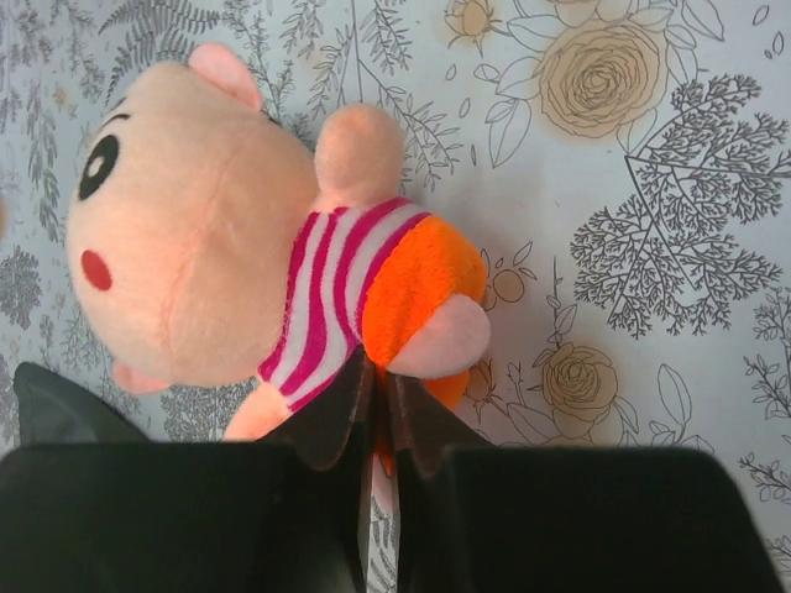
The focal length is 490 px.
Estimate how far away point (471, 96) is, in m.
0.186
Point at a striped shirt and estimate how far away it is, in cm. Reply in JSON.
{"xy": [341, 246], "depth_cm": 14.4}
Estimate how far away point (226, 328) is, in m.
0.152
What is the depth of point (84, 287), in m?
0.151
